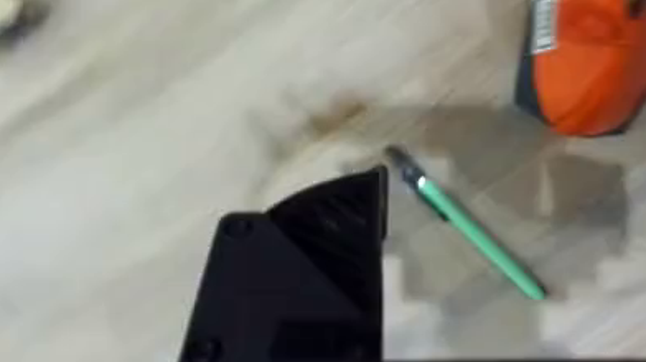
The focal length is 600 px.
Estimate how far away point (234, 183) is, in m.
0.417
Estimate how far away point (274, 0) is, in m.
0.427
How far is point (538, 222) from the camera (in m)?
0.409
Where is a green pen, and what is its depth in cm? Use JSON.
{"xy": [427, 190], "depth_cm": 40.6}
